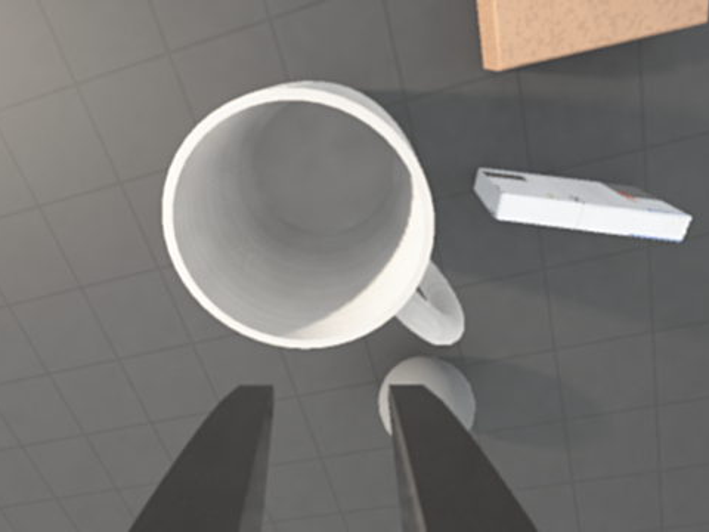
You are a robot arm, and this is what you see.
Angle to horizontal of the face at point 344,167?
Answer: Approx. 0 deg.
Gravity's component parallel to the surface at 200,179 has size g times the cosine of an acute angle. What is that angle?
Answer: Approx. 1 deg.
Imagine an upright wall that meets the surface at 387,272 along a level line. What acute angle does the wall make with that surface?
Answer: Approx. 1 deg.
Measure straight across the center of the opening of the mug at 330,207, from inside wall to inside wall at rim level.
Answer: Approx. 67 mm.
